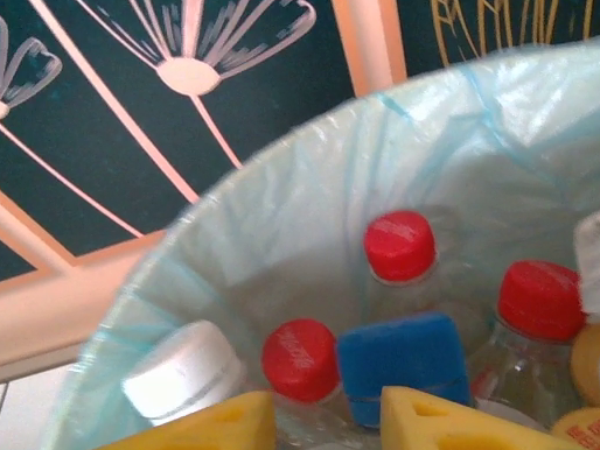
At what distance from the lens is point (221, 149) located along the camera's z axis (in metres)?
0.397

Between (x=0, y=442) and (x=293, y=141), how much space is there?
1.694 ft

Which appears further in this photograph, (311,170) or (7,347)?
(7,347)

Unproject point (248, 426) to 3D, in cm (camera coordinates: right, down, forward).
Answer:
(-0.8, 3.2, 7.3)

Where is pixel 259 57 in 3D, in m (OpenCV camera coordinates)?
(-0.029, -0.123, 0.343)

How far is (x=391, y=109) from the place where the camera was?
0.173 meters

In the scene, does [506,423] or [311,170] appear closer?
[506,423]

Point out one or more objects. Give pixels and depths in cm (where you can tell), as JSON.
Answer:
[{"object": "blue cap", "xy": [400, 367]}, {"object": "light blue bag", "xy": [292, 210], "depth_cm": 18.9}, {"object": "white cap", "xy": [182, 370], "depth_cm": 13.1}]

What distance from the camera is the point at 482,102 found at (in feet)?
0.560

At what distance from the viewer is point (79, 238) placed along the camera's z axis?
0.448 metres

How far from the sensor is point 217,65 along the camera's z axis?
13.54 inches

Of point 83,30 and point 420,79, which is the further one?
point 83,30

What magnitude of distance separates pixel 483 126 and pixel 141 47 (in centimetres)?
24.9

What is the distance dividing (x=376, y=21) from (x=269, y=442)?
317mm

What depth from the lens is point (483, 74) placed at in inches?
6.43

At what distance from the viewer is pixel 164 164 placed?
401 mm

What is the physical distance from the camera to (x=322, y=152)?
6.99 inches

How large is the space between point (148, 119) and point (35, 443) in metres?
0.361
